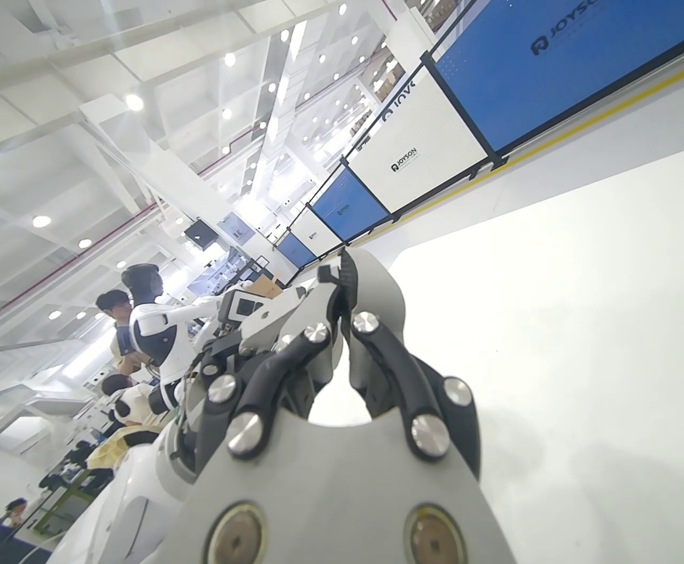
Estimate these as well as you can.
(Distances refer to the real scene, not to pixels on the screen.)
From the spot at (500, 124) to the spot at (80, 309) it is 9.43 meters.
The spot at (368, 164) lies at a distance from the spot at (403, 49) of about 7.05 meters.
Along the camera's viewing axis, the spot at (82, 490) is 2.94 meters out.
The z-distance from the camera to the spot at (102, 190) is 5.50 meters.
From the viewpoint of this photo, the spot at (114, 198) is 5.82 meters away.
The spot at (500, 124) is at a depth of 1.97 meters.
